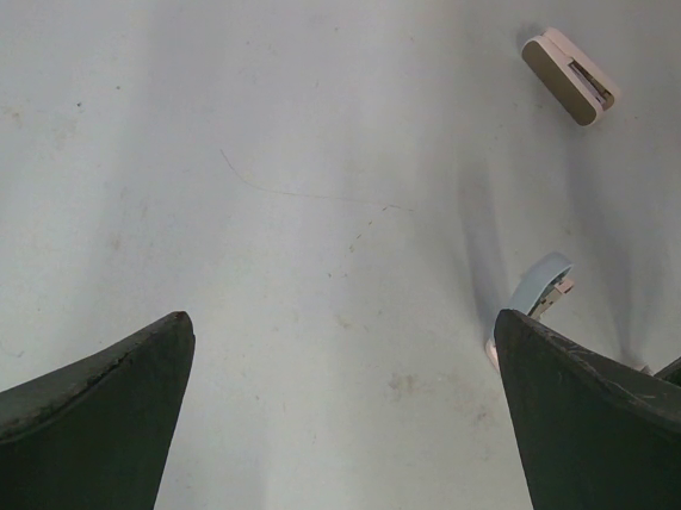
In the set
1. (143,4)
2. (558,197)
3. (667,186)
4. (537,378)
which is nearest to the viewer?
(537,378)

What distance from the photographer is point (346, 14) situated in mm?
476

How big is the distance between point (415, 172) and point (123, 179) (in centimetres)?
23.3

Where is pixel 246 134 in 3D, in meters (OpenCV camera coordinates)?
(-0.076, -0.097, 0.413)

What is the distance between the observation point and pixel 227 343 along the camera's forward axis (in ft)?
1.178

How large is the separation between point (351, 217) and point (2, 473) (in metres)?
0.355

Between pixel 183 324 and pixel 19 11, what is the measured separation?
38.7 cm

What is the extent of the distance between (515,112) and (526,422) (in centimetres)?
43.1

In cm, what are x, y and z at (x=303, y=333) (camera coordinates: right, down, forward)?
(-2.7, 5.7, 37.5)

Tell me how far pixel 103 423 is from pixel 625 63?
2.075ft

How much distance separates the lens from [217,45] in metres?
0.431

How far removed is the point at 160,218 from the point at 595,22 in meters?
0.514

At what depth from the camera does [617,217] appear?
0.485 meters

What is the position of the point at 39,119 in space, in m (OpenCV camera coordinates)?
(-0.219, -0.098, 0.375)

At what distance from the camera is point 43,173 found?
36.4 cm

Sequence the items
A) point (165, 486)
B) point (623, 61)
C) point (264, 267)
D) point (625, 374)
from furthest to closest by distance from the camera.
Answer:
point (623, 61) > point (264, 267) > point (165, 486) > point (625, 374)

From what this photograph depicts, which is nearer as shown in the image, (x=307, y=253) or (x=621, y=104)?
(x=307, y=253)

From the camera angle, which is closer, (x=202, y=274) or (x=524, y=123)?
(x=202, y=274)

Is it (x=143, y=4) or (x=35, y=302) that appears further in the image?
(x=143, y=4)

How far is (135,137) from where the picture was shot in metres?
0.389

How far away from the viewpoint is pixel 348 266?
40.0cm

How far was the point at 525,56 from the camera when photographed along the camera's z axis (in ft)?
1.678

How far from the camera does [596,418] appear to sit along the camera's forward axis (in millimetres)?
87
